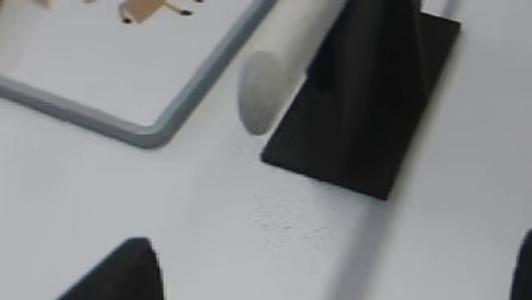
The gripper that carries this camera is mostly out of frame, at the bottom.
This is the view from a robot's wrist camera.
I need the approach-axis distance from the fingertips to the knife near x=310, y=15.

About 0.182 m along the axis.

